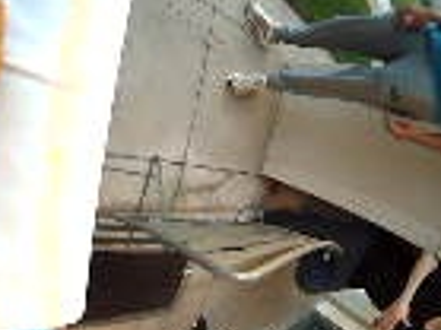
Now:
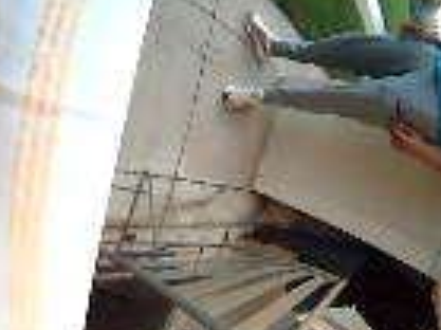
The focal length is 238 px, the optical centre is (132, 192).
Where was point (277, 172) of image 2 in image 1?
[281, 156]
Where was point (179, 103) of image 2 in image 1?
[184, 91]
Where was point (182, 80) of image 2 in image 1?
[186, 70]
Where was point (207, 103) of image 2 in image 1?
[212, 90]
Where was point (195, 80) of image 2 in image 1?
[199, 69]
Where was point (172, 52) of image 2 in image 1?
[176, 44]
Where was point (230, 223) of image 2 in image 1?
[239, 206]
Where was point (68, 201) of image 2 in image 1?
[79, 138]
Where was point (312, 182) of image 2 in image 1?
[318, 164]
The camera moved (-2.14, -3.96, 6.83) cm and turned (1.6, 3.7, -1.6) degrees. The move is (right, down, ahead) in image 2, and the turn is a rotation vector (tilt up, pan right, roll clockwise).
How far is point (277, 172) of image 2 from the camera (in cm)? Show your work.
Same point in image 1: (281, 156)
Lens distortion: too large to triangulate
Depth by eye ≈ 131.6 cm
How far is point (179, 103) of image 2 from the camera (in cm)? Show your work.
Same point in image 1: (184, 91)
Lens distortion: too large to triangulate
Depth by eye ≈ 99.8 cm
